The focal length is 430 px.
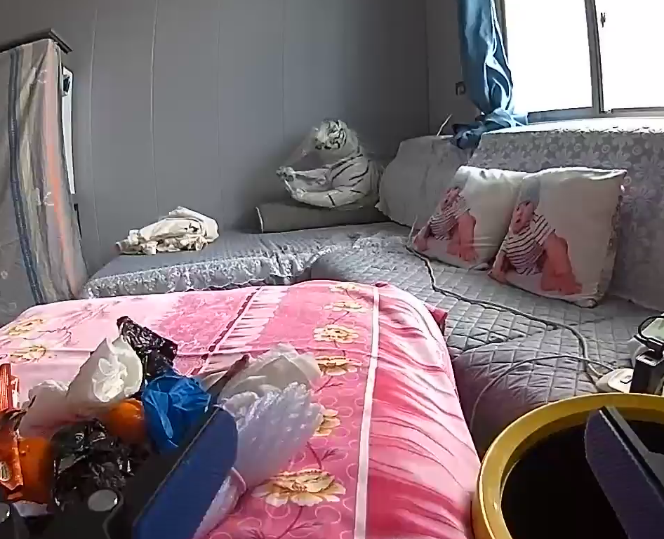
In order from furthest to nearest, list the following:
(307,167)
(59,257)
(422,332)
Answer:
(307,167) → (59,257) → (422,332)

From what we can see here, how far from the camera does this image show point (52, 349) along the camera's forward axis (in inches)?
20.38

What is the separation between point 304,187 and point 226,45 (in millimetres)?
1036

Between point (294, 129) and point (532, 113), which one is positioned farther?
point (294, 129)

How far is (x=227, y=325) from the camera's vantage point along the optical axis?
552 millimetres

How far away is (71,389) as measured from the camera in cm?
31.1

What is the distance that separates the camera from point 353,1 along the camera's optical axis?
96.24 inches

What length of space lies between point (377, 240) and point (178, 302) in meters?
1.231

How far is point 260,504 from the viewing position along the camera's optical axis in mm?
228

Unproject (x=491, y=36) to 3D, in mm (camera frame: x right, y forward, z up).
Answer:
(738, 1813, 1176)

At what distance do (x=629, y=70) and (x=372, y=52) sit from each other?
1646 mm

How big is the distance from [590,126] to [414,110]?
166.0 cm

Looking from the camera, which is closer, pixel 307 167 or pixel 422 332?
pixel 422 332

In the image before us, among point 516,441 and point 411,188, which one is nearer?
point 516,441

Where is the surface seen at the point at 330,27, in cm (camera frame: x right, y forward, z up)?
(-7.2, 245.1, 153.4)

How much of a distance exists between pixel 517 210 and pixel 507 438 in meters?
1.027

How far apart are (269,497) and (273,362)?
0.433 ft

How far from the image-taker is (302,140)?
2562 mm

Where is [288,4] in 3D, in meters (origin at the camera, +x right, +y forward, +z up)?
(-0.348, 2.351, 1.656)

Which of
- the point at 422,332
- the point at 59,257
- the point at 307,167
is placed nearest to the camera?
the point at 422,332

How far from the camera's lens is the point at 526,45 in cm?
190.6

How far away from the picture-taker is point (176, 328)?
56.6cm

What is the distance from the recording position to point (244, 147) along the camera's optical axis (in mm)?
2484
